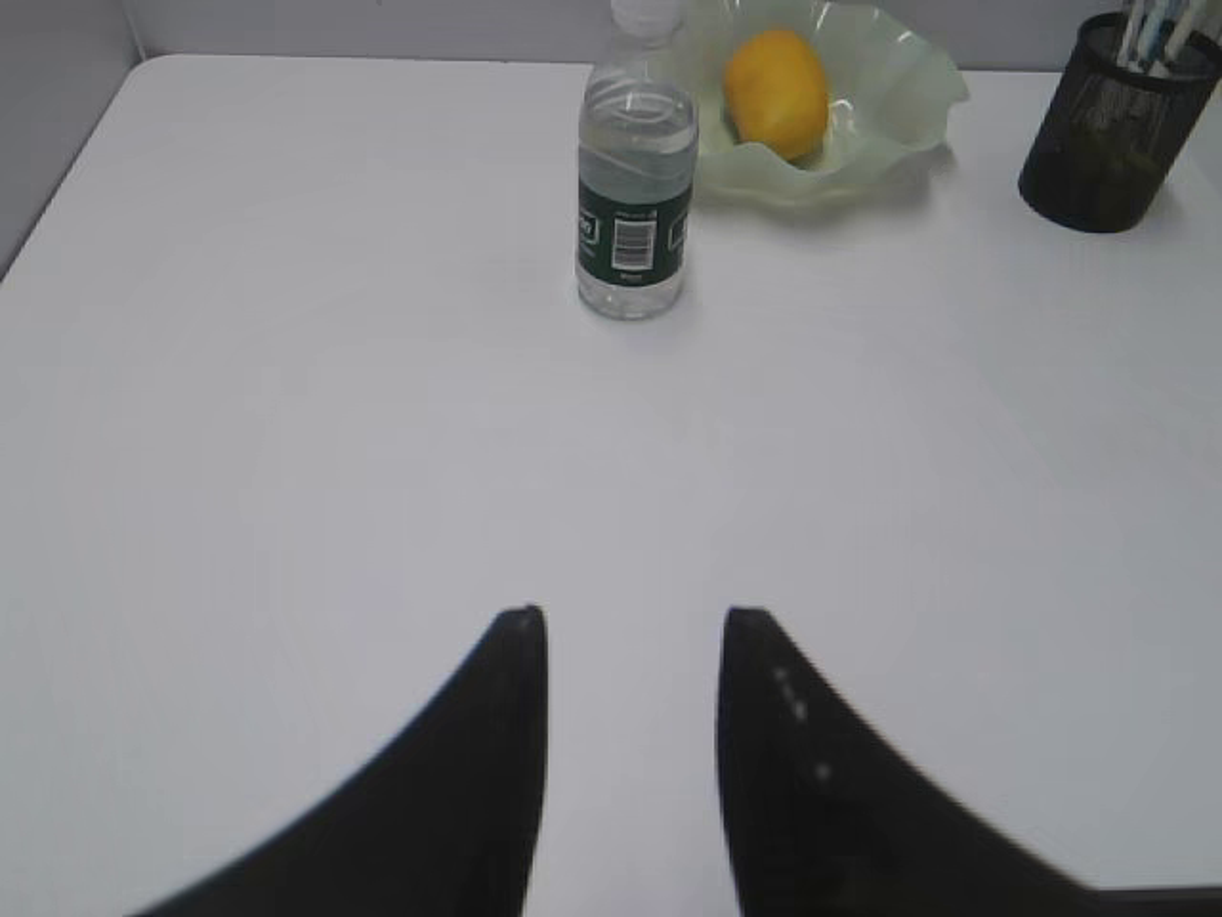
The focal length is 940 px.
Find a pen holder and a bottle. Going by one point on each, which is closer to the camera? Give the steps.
Pen holder: pixel (1117, 125), depth ≈ 53.6 cm
Bottle: pixel (638, 119), depth ≈ 43.2 cm
Compare the depths: 43.2 < 53.6
Closer to the camera: bottle
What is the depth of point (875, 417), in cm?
46.5
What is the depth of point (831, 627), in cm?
38.5
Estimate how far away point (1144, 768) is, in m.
0.351
